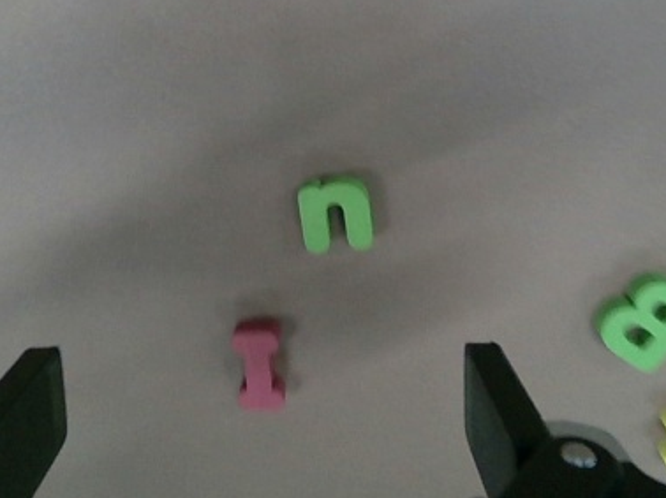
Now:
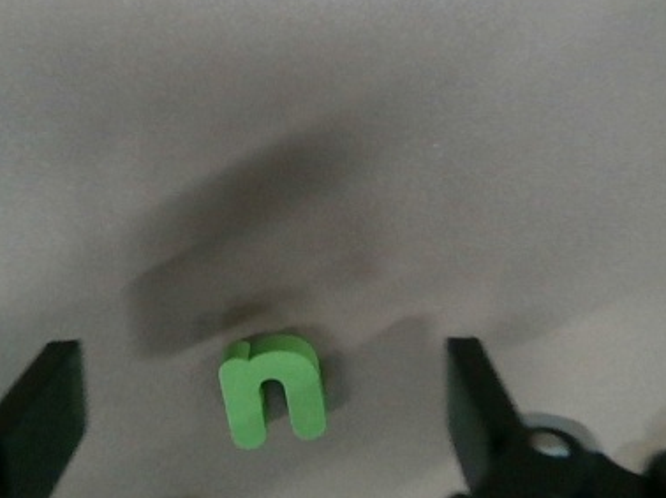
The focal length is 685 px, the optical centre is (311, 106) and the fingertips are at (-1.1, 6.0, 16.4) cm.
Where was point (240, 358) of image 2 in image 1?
[313, 186]
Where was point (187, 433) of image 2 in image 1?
[274, 242]
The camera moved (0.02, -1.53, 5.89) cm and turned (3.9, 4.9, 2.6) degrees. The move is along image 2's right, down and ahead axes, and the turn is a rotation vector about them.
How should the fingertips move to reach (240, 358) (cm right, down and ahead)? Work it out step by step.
Same point in image 1: (313, 186)
Lens distortion: small
Without the rotation = (313, 186) rotated by (-3.9, -4.9, -2.6) degrees = (259, 235)
Disparity in y = 235 - 358 = -123 px
Pixels from centre = 235 - 106 = 129 px
Depth = (focal length * move down - pixels from centre * move ahead) / disparity = (685 * (-1.53) - 129 * 5.89) / (-123) = (-1048.05 - 759.81) / (-123) = -1807.86 / (-123) = 14.7 cm
Right of the camera = (x - centre x) * depth / focal length = (240 - 311) * 14.7 / 685 = -1.5 cm
Down from the camera = (y - centre y) * depth / focal length = (358 - 106) * 14.7 / 685 = 5.4 cm
From the fingertips = (right, down, depth) - fingertips = (-1.5, 5.4, 14.7) - (-1.1, 6.0, 16.4) = (-0.4, -0.6, -1.7) cm
Between the fingers? yes
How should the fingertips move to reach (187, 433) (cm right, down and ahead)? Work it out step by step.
Same point in image 1: (274, 242)
Lens distortion: small
Without the rotation = (274, 242) rotated by (-3.9, -4.9, -2.6) degrees = (221, 295)
Disparity in y = 295 - 433 = -138 px
Pixels from centre = 295 - 106 = 189 px
Depth = (focal length * move down - pixels from centre * move ahead) / disparity = (685 * (-1.53) - 189 * 5.89) / (-138) = (-1048.05 - 1113.21) / (-138) = -2161.26 / (-138) = 15.7 cm
Right of the camera = (x - centre x) * depth / focal length = (187 - 311) * 15.7 / 685 = -2.8 cm
Down from the camera = (y - centre y) * depth / focal length = (433 - 106) * 15.7 / 685 = 7.5 cm
From the fingertips = (right, down, depth) - fingertips = (-2.8, 7.5, 15.7) - (-1.1, 6.0, 16.4) = (-1.7, 1.5, -0.7) cm
Between the fingers? maybe
